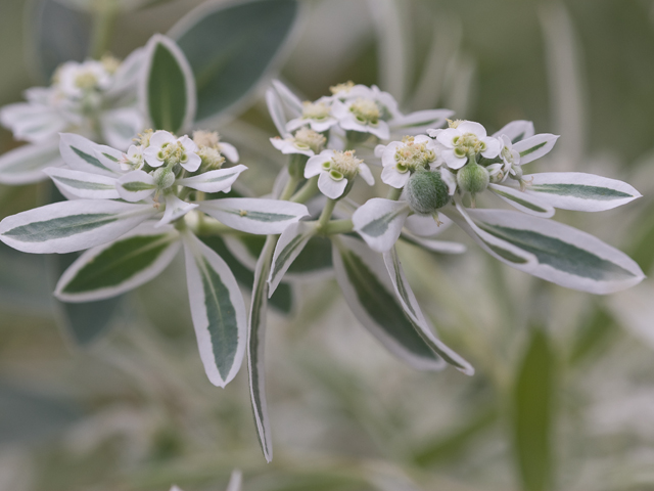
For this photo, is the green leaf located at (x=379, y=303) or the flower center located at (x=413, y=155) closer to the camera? flower center
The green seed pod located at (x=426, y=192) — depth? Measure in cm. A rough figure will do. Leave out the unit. 12
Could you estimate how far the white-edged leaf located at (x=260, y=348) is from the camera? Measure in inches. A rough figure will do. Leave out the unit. 5
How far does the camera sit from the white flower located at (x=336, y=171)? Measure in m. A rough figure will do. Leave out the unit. 0.13
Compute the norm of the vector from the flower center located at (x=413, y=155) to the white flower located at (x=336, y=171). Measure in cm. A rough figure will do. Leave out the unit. 1
